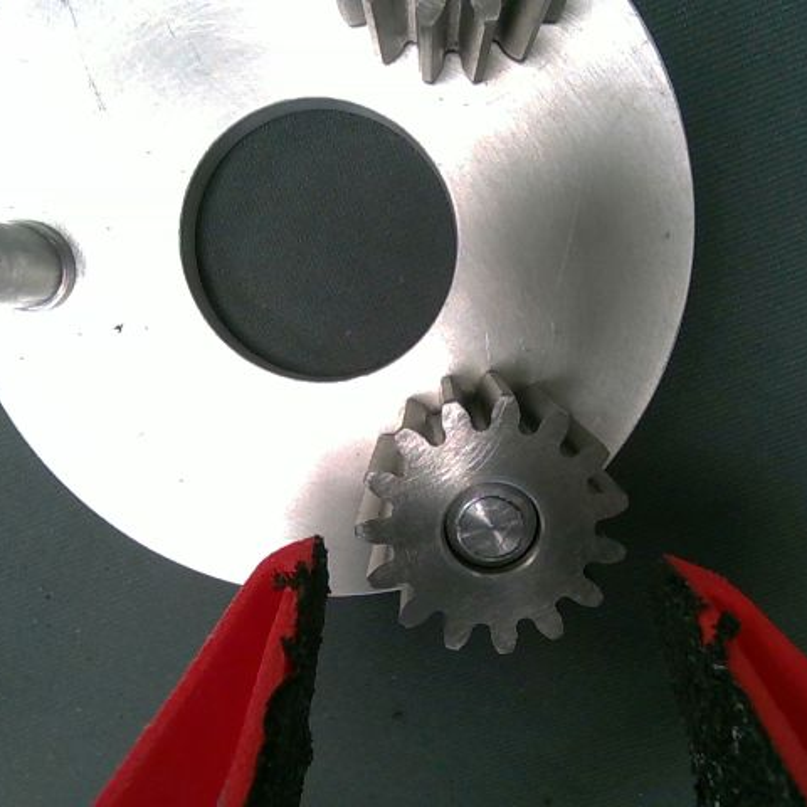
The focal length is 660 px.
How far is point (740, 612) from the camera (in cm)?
7.7
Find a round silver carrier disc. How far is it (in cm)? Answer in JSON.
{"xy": [587, 221], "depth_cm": 11.6}
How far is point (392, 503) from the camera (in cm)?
9.6
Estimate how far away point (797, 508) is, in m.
0.135
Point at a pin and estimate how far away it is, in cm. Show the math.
Location: (490, 527)
Endpoints: (444, 527), (538, 527)
Apparent span = 538 − 444 = 94 px
Physical span ≈ 1.4 cm
Depth = focal length × physical span ÷ apparent span = 660 × 1.4 ÷ 94 = 9.8 cm
